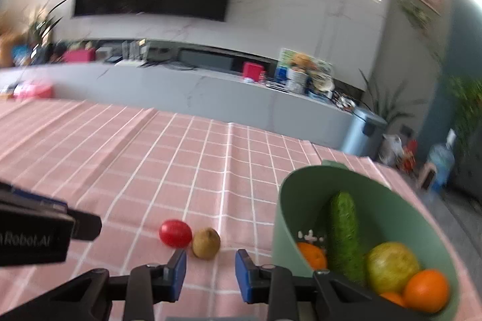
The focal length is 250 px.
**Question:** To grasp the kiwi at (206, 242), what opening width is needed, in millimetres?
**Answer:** Approximately 25mm

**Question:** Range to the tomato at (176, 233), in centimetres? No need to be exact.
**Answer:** Approximately 21cm

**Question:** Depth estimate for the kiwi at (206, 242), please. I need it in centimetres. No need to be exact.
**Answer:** Approximately 21cm

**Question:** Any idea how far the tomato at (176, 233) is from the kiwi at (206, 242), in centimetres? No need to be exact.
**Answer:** Approximately 3cm

